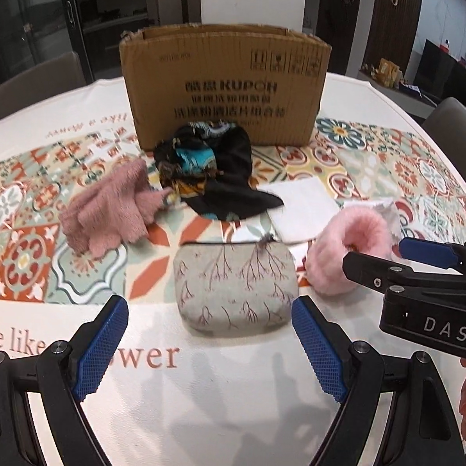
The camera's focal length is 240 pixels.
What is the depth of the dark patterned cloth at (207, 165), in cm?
24.2
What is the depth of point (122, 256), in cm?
21.9
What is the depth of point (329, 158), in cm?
29.5
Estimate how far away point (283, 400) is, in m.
0.147
